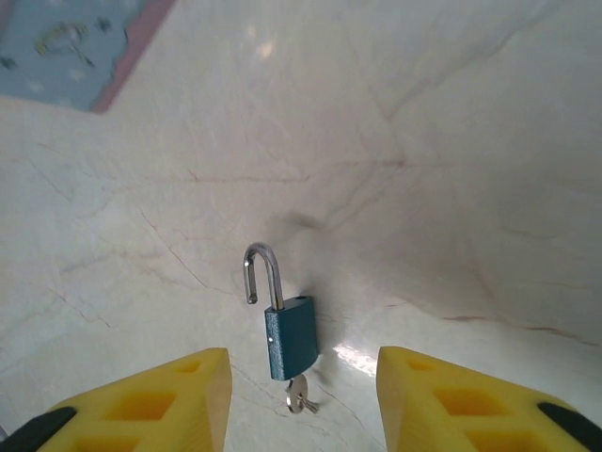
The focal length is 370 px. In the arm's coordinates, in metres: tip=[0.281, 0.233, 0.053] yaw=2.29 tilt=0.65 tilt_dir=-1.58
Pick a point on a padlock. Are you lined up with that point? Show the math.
Padlock: at (289, 317)
Where the gripper would land if lowered straight down: (368, 317)
Error right in the image ≈ -0.023 m
Error up in the image ≈ 0.001 m
Image right, in the arm's axes = (cos(yaw), sin(yaw)) = (cos(2.29), sin(2.29)) = (-0.659, 0.752)
Image up, in the arm's axes = (-sin(yaw), cos(yaw)) = (-0.752, -0.659)
Move = error right * image right + error up * image up = -0.023 * (-0.659, 0.752) + 0.001 * (-0.752, -0.659) = (0.014, -0.018) m
New position = tip + move = (0.281, 0.233) + (0.014, -0.018) = (0.295, 0.215) m
Length of the move = sqrt(0.014^2 + (-0.018)^2) = 0.023 m
Lined up (within 0.02 m)? 0.023 >= 0.02, so no
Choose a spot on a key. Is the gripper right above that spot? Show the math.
Key: at (297, 400)
Where the gripper would land if lowered straight down: (368, 317)
Error right in the image ≈ -0.026 m
Error up in the image ≈ -0.034 m
Image right, in the arm's axes = (cos(yaw), sin(yaw)) = (cos(2.29), sin(2.29)) = (-0.659, 0.752)
Image up, in the arm's axes = (-sin(yaw), cos(yaw)) = (-0.752, -0.659)
Move = error right * image right + error up * image up = -0.026 * (-0.659, 0.752) + (-0.034) * (-0.752, -0.659) = (0.043, 0.003) m
New position = tip + move = (0.281, 0.233) + (0.043, 0.003) = (0.324, 0.236) m
Length of the move = sqrt(0.043^2 + 0.003^2) = 0.043 m
Lined up (within 0.02 m)? 0.043 >= 0.02, so no
